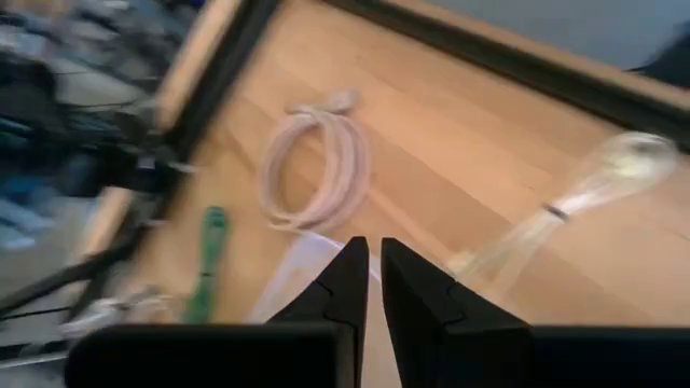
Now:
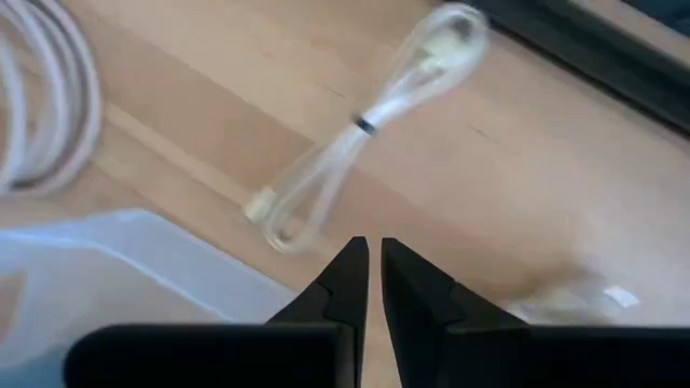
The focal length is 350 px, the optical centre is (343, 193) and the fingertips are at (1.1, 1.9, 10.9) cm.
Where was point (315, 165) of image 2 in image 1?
[510, 239]
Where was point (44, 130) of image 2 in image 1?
[328, 196]
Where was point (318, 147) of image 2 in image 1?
[514, 225]
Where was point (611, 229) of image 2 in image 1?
out of view
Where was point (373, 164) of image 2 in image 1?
[562, 244]
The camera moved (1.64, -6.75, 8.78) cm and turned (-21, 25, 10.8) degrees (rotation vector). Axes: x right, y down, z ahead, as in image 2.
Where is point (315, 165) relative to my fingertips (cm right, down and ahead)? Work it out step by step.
Same point in image 1: (510, 239)
Lens distortion: small
Corrected for the turn = (510, 239) rotated by (21, -25, -10.8) degrees = (341, 93)
Parallax in y = 93 - 165 = -72 px
Pixels from centre = 93 - 193 = -100 px
Depth = (focal length · move down - pixels from centre · move ahead) / parallax = (350 · (-6.75) - (-100) · 8.78) / (-72) = (-2362.5 - (-878)) / (-72) = -1484.5 / (-72) = 20.6 cm
Right of the camera = (x - centre x) · depth / focal length = (315 - 343) · 20.6 / 350 = -1.6 cm
Down from the camera = (y - centre y) · depth / focal length = (165 - 193) · 20.6 / 350 = -1.6 cm
Offset = (right, down, depth) - fingertips = (-1.6, -1.6, 20.6) - (1.1, 1.9, 10.9) = (-2.7, -3.5, 9.7) cm
Is that point where the fingertips would close? no
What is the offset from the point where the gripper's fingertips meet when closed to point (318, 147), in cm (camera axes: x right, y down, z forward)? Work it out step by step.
Same point in image 1: (514, 225)
Lens distortion: small
Corrected for the turn = (514, 225) rotated by (21, -25, -10.8) degrees = (343, 79)
Parallax in y = 79 - 147 = -68 px
Pixels from centre = 79 - 193 = -114 px
Depth = (focal length · move down - pixels from centre · move ahead) / parallax = (350 · (-6.75) - (-114) · 8.78) / (-68) = (-2362.5 - (-1000.92)) / (-68) = -1361.58 / (-68) = 20.0 cm
Right of the camera = (x - centre x) · depth / focal length = (318 - 343) · 20.0 / 350 = -1.4 cm
Down from the camera = (y - centre y) · depth / focal length = (147 - 193) · 20.0 / 350 = -2.6 cm
Offset = (right, down, depth) - fingertips = (-1.4, -2.6, 20.0) - (1.1, 1.9, 10.9) = (-2.5, -4.5, 9.1) cm
Is that point where the fingertips would close? no
